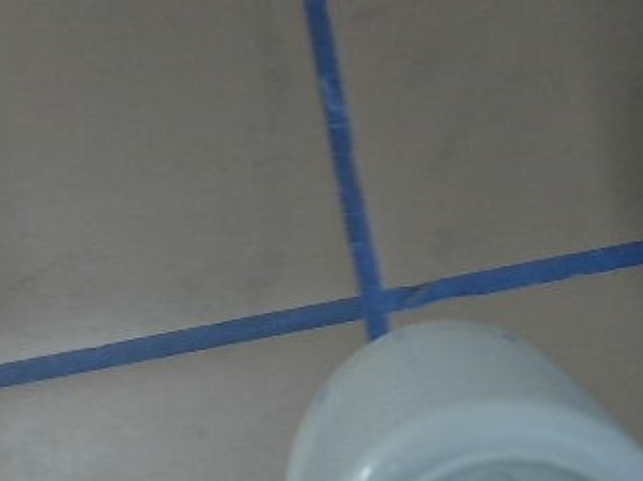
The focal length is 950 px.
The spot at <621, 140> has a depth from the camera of 38.6 cm.
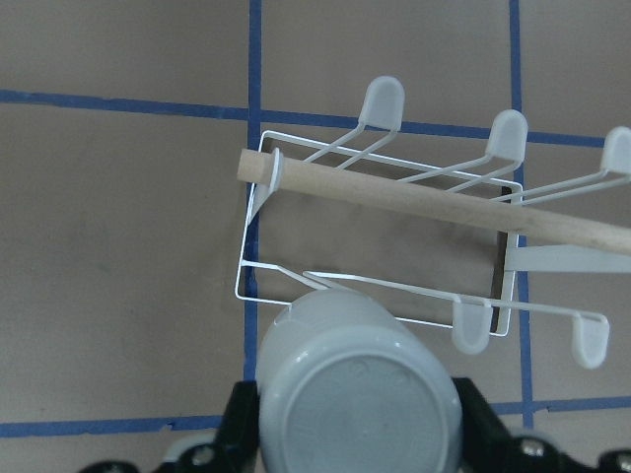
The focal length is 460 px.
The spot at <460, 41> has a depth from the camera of 40.3 cm.
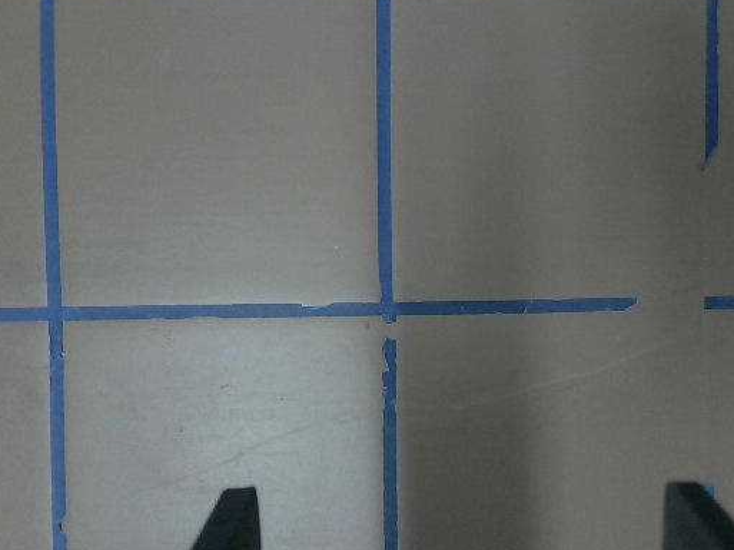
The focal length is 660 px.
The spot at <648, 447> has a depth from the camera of 48.8 cm.
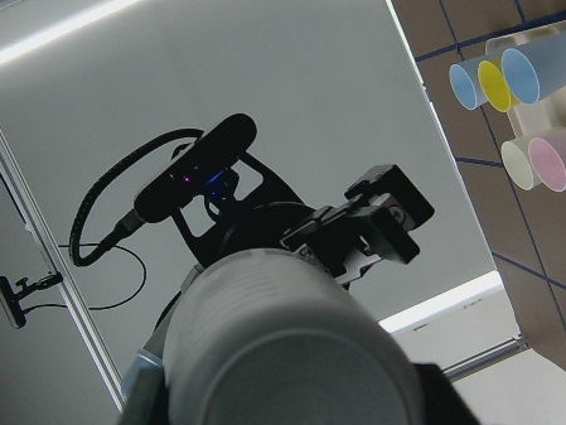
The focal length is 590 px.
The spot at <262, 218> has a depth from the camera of 31.3 cm.
